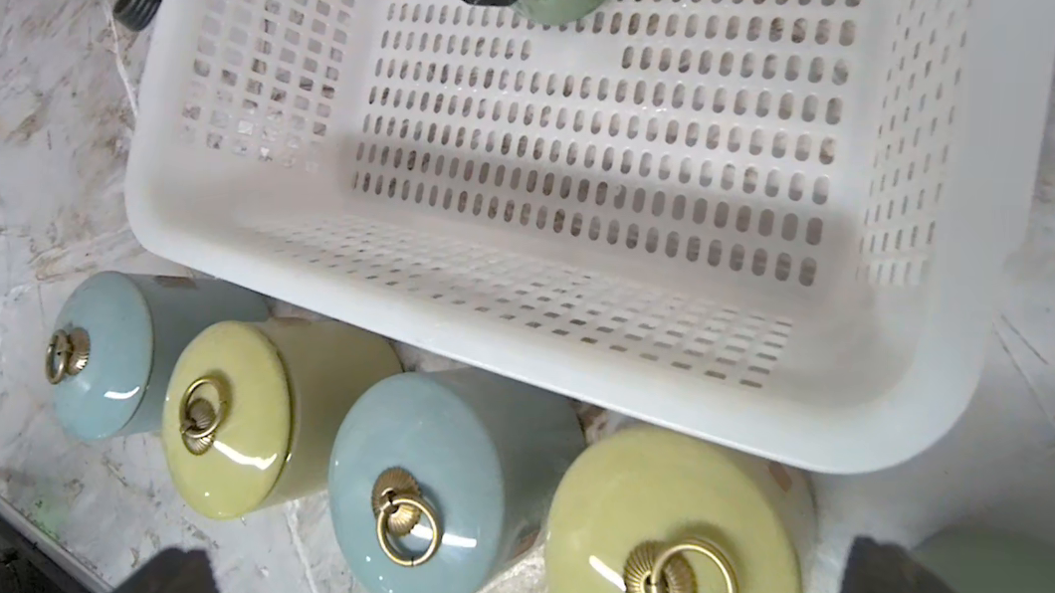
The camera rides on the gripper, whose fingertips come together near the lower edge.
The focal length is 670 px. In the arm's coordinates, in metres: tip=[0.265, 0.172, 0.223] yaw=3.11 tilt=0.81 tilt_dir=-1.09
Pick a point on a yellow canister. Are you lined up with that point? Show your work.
Yellow canister: at (676, 522)
Spot straight below the gripper: (720, 468)
Offset right in the picture ~ -0.014 m
Offset up in the picture ~ -0.015 m
Picture right, in the arm's axes = (cos(yaw), sin(yaw)) = (cos(3.11), sin(3.11)) = (-1.000, 0.032)
Picture up, in the arm's axes = (-sin(yaw), cos(yaw)) = (-0.032, -1.000)
Move = offset right * picture right + offset up * picture up = -0.014 * (-1.000, 0.032) + (-0.015) * (-0.032, -1.000) = (0.014, 0.015) m
New position = tip + move = (0.265, 0.172) + (0.014, 0.015) = (0.279, 0.187) m
Distance to move = sqrt(0.014**2 + 0.015**2) = 0.021 m
Lined up (within 0.02 m)? 0.021 >= 0.02, so no
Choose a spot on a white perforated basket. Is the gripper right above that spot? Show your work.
White perforated basket: at (689, 208)
Spot straight below the gripper: (720, 468)
Offset right in the picture ~ -0.026 m
Offset up in the picture ~ 0.091 m
Picture right, in the arm's axes = (cos(yaw), sin(yaw)) = (cos(3.11), sin(3.11)) = (-1.000, 0.032)
Picture up, in the arm's axes = (-sin(yaw), cos(yaw)) = (-0.032, -1.000)
Move = offset right * picture right + offset up * picture up = -0.026 * (-1.000, 0.032) + 0.091 * (-0.032, -1.000) = (0.023, -0.092) m
New position = tip + move = (0.265, 0.172) + (0.023, -0.092) = (0.288, 0.080) m
Distance to move = sqrt(0.023**2 + (-0.092)**2) = 0.095 m
Lined up (within 0.02 m)? 0.095 >= 0.02, so no
